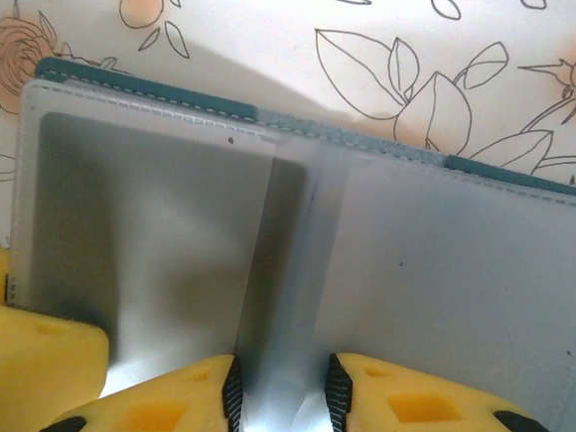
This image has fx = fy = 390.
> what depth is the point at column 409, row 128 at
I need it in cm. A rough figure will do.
8 cm
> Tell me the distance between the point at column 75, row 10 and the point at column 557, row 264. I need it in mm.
128 mm
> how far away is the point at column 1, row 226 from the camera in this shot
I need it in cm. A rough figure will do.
12 cm
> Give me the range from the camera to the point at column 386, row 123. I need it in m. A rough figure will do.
0.09 m
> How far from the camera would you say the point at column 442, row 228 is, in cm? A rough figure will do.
8 cm
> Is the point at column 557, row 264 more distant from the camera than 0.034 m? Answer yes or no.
Yes
